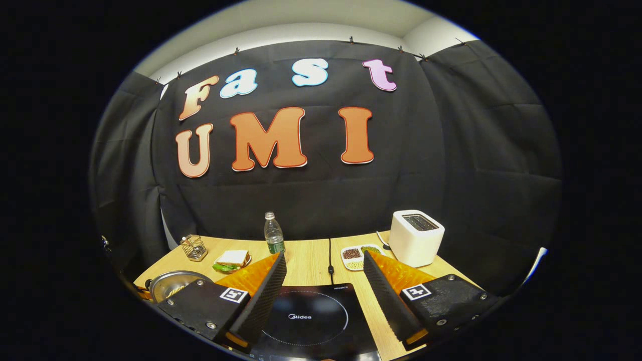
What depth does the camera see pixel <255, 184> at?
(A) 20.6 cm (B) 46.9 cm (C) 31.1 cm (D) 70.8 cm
(D)
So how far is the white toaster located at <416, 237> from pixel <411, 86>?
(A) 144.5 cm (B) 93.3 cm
(B)
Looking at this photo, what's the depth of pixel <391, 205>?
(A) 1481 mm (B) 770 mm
(B)
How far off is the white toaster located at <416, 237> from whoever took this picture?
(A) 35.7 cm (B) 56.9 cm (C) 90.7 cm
(A)
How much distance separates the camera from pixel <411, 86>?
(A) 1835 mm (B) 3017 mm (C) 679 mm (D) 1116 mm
(C)
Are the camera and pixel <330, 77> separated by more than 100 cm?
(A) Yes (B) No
(B)
